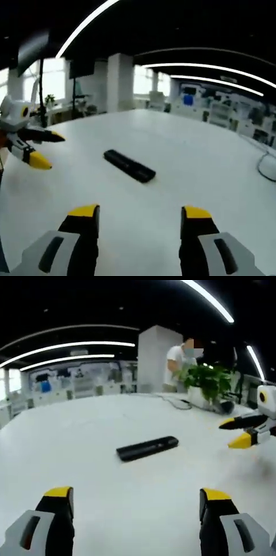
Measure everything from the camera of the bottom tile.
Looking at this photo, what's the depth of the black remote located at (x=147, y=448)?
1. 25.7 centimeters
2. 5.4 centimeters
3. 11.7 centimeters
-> 1
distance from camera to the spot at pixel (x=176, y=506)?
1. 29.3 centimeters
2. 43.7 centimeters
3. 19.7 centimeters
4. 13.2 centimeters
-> 4
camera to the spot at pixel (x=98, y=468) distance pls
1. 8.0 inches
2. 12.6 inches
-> 1
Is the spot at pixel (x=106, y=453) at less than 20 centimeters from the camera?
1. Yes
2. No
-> 2
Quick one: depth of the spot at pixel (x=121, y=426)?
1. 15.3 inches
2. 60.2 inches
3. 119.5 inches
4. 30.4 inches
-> 1
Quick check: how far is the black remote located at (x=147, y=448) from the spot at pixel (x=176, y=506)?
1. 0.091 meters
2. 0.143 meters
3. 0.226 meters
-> 2
